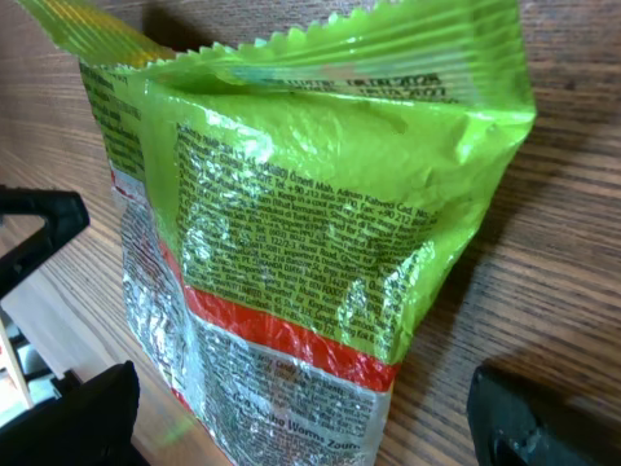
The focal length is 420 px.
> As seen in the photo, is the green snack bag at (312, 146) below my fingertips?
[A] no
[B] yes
[A]
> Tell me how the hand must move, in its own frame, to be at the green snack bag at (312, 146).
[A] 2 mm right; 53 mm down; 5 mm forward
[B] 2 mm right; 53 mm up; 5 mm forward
[B]
